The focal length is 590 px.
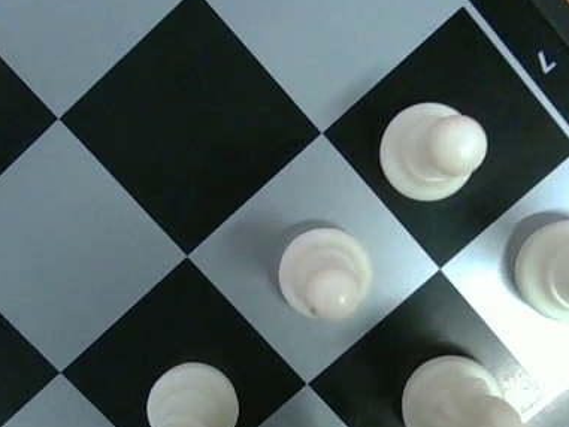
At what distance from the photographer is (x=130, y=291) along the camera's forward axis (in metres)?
0.103

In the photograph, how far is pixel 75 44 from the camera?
101mm

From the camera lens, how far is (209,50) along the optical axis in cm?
10.1

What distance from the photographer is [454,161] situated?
0.080m

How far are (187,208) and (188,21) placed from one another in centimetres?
3.1

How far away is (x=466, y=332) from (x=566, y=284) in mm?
20

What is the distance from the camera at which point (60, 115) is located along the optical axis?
0.101m

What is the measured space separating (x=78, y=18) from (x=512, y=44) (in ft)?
0.239

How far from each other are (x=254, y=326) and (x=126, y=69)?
4.9 centimetres

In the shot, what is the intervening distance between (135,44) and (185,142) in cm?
1.8

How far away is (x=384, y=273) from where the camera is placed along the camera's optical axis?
0.103 meters

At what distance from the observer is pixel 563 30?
0.100 metres

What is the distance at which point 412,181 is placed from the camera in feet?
0.315

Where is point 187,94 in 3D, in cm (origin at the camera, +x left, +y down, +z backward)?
(1.6, -2.0, -10.1)

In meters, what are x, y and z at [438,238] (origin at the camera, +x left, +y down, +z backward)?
(-0.027, 0.004, -0.102)

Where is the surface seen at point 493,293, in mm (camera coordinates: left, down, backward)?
(-37, 14, -102)

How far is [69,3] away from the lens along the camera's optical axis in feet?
0.330
